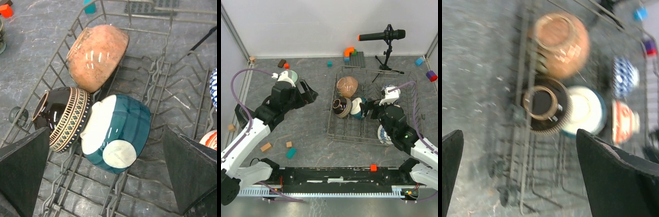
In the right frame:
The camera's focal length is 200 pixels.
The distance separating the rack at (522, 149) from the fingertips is 25.9 centimetres.
